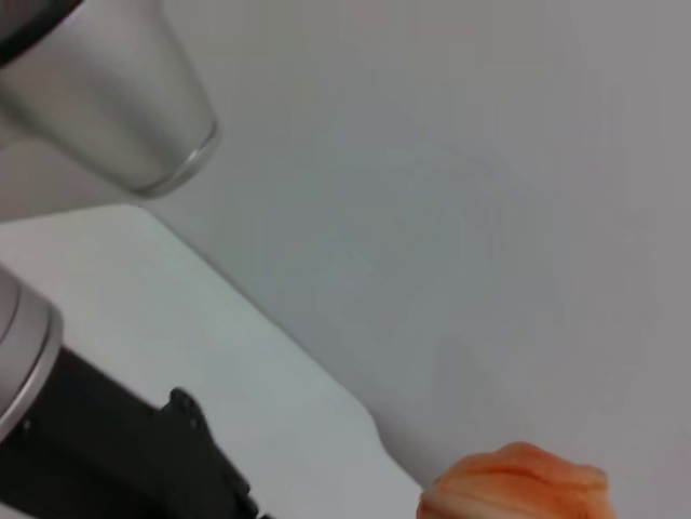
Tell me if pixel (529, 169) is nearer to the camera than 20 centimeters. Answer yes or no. no
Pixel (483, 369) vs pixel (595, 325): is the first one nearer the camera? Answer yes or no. no
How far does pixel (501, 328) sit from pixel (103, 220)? Just about 44.8 centimeters.
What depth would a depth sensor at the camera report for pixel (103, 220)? I'd estimate 69.7 centimeters.
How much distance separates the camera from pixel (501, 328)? 45.9 centimeters or so.
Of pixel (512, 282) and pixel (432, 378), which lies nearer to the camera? Pixel (512, 282), it seems.
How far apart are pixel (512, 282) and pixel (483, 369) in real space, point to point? Straight line: 7.4 centimeters.
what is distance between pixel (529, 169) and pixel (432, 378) The distance is about 18.7 centimeters.
